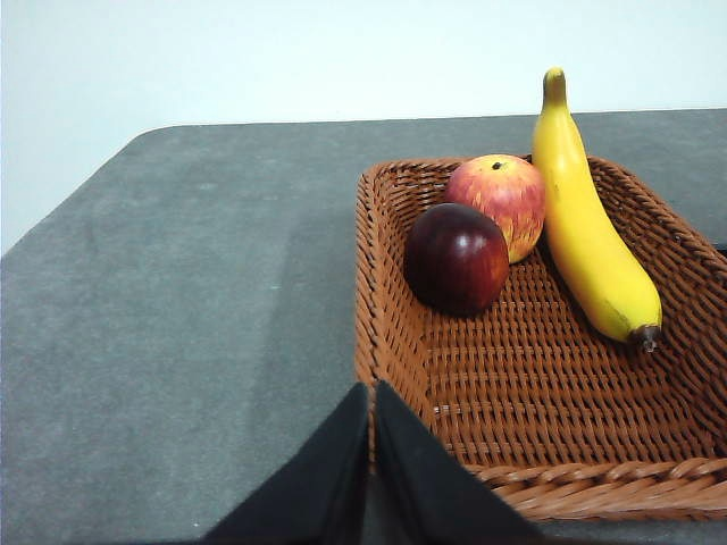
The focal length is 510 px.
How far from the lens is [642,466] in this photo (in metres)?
0.176

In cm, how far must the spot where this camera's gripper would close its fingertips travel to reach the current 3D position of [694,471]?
12.3

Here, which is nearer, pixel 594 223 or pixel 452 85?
pixel 594 223

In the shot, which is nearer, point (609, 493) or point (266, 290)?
point (609, 493)

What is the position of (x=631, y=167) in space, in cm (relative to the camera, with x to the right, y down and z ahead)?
(26.8, -10.9, 53.6)

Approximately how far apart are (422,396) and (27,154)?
0.706 m

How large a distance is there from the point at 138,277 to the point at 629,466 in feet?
1.118

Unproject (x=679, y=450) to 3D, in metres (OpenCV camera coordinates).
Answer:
(0.142, 0.082, 0.239)

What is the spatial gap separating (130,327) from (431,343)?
194mm

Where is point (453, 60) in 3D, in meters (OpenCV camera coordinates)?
(0.104, -0.272, 0.661)

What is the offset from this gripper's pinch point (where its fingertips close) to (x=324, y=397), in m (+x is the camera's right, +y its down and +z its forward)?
(-0.027, 0.038, 0.157)

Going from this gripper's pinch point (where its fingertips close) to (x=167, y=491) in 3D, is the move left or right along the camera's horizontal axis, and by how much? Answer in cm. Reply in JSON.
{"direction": "left", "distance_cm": 9.4}

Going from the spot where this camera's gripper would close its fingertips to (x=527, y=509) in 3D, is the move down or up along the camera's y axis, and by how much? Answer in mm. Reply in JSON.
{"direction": "down", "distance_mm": 47}

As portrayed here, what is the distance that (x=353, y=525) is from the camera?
0.097 metres

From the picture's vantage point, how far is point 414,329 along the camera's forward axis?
0.965ft

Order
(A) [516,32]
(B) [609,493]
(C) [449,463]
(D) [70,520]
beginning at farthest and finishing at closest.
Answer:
(A) [516,32]
(D) [70,520]
(B) [609,493]
(C) [449,463]

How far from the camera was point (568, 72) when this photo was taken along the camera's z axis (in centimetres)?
67.1

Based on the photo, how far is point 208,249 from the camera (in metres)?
0.419

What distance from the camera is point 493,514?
0.071 m

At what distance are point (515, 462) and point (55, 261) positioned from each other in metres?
0.371

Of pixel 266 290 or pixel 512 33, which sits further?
pixel 512 33

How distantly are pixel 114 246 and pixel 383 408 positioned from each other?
1.272ft

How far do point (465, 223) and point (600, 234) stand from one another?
92mm

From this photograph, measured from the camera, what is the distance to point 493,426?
0.252 m

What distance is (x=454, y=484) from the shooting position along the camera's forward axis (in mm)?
78

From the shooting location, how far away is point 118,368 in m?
0.304

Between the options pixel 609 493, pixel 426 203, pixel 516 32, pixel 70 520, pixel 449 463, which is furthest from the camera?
pixel 516 32
